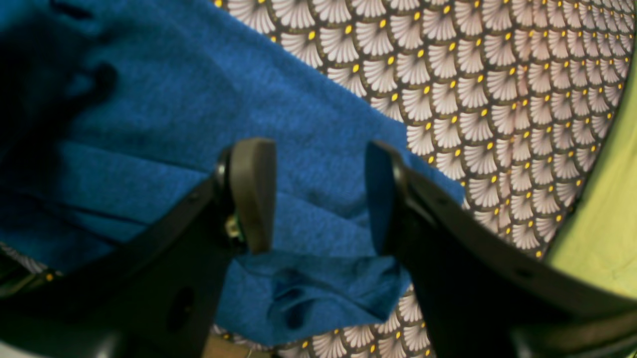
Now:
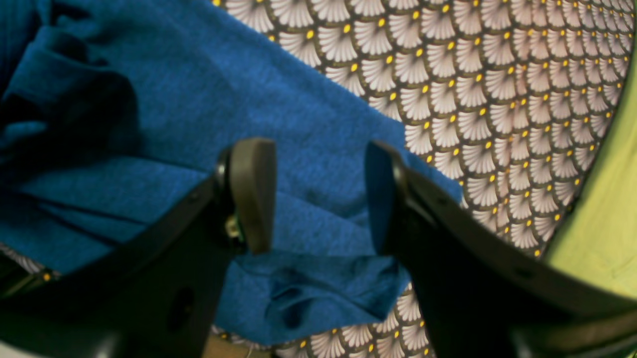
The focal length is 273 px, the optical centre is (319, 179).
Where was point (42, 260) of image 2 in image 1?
[45, 261]
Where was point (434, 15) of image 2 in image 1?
[435, 16]
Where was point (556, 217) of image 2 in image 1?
[558, 218]
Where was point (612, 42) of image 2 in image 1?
[613, 42]
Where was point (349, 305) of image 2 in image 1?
[351, 305]
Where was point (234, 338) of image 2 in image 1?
[236, 338]
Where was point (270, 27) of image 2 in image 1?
[272, 28]
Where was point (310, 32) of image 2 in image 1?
[312, 33]
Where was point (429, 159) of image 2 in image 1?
[430, 160]
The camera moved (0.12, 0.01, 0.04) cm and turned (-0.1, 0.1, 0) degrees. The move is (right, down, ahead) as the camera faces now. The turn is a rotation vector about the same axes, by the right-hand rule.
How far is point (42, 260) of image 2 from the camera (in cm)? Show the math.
Same point in image 1: (45, 261)
Lens distortion: small
With the camera's turn undone = (45, 261) rotated by (0.1, -0.1, 0) degrees = (44, 261)
Shift in x = 44 - 42 = 2 px, too small to triangulate
Depth ~ 15.1 cm
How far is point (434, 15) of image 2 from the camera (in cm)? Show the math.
Same point in image 1: (435, 16)
Lens distortion: small
With the camera's turn undone = (435, 16) rotated by (0.1, -0.1, 0) degrees = (435, 15)
Shift in x = 435 - 434 = 1 px, too small to triangulate
Depth ~ 21.0 cm
